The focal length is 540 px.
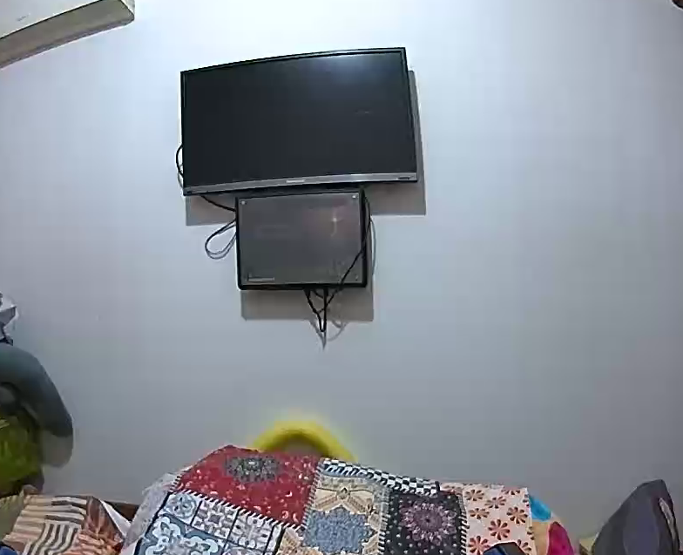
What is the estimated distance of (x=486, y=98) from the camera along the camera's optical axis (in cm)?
163.2

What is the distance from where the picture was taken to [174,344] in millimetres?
1731

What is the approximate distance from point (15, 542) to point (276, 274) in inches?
41.20

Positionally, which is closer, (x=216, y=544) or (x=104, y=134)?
(x=216, y=544)

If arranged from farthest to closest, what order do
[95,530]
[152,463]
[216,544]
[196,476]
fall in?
[152,463]
[95,530]
[196,476]
[216,544]

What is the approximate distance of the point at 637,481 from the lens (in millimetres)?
1551

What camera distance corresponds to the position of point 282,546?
0.800 metres

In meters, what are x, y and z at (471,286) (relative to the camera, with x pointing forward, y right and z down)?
(1.628, 0.399, 0.015)

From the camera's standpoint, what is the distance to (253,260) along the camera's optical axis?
1631mm

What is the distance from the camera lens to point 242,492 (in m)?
0.891

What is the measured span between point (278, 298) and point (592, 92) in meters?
1.270

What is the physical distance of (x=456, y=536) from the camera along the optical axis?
82.8cm

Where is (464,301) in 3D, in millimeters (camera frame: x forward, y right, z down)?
(1630, 378, 64)

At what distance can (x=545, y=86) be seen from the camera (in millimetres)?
1610

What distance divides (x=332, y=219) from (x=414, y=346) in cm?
45.6

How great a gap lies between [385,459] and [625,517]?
33.00 inches

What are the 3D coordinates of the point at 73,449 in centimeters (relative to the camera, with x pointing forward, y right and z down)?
(176.9, -100.3, 62.3)

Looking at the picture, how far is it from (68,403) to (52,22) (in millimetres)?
1497

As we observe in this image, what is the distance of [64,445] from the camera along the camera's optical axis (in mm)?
1771

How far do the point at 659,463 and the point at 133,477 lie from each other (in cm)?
189.0

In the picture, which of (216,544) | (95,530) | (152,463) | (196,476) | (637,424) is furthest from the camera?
(152,463)

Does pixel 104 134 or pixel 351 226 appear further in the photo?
pixel 104 134

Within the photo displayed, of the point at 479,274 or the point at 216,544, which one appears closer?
the point at 216,544
